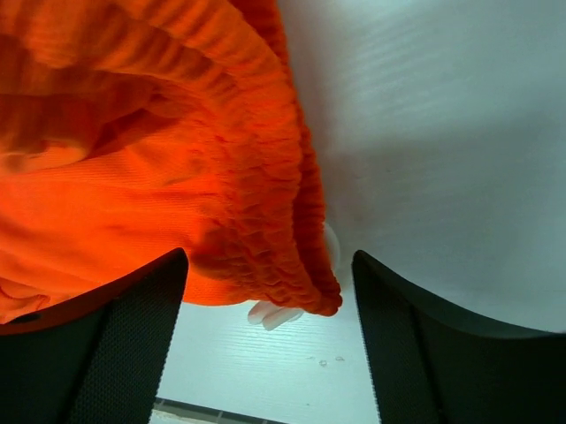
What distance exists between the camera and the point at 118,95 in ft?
0.355

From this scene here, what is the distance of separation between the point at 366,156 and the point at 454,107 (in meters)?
0.033

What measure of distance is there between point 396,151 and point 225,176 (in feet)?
0.205

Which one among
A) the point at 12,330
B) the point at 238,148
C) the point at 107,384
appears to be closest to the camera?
the point at 12,330

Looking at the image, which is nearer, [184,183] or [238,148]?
[238,148]

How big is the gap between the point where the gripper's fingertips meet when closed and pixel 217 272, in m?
0.023

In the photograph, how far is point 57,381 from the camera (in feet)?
0.211

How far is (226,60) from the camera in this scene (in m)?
0.092

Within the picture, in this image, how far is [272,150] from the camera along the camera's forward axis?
0.112 m

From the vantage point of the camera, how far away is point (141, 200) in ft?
0.513

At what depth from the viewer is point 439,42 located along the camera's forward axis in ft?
0.331

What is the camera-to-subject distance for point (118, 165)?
0.142m

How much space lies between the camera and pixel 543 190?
115 millimetres

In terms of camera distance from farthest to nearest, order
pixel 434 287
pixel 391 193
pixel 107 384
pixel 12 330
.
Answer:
pixel 434 287
pixel 391 193
pixel 107 384
pixel 12 330

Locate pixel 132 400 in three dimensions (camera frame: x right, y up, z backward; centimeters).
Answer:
(-4.2, -5.1, -9.6)

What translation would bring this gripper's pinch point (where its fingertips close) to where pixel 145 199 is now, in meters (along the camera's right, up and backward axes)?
(-0.056, 0.025, -0.006)

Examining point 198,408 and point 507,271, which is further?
point 198,408

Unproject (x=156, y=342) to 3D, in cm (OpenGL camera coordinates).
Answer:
(-4.2, -4.1, -11.3)

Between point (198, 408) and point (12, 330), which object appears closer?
point (12, 330)

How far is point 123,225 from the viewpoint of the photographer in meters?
0.172

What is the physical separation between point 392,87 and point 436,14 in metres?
0.023

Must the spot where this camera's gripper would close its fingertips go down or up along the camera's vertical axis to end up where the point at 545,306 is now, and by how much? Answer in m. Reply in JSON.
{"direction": "down", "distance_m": 0.020}

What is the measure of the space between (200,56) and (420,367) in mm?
95

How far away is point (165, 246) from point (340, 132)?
9.7 cm

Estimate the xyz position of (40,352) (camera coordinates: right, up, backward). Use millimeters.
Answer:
(-42, -24, -60)

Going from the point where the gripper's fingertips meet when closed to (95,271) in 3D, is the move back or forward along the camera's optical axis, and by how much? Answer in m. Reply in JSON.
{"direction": "forward", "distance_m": 0.045}
